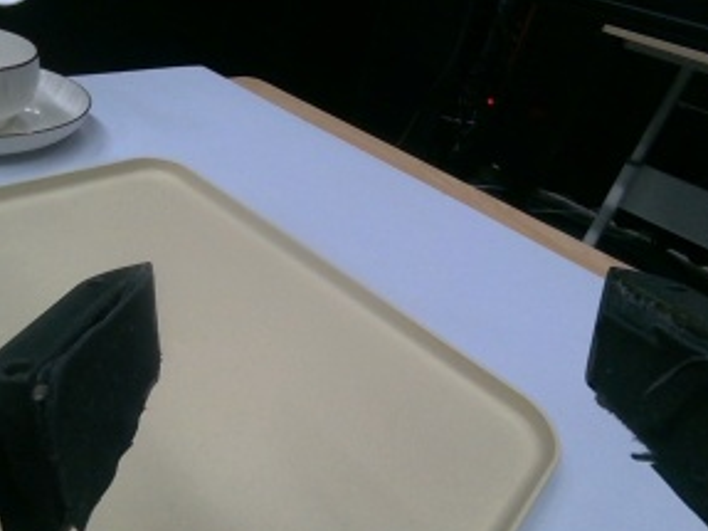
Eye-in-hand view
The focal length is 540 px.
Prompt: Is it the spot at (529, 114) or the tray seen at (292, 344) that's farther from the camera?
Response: spot at (529, 114)

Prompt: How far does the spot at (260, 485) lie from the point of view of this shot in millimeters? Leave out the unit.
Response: 237

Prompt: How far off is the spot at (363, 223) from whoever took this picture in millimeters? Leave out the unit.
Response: 458

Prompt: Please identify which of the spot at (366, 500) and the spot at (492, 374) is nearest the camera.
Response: spot at (366, 500)

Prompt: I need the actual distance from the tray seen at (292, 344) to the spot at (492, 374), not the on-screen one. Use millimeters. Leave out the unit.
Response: 118

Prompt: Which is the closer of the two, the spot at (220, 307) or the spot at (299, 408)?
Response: spot at (299, 408)

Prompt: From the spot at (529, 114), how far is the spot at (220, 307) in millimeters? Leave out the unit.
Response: 1820

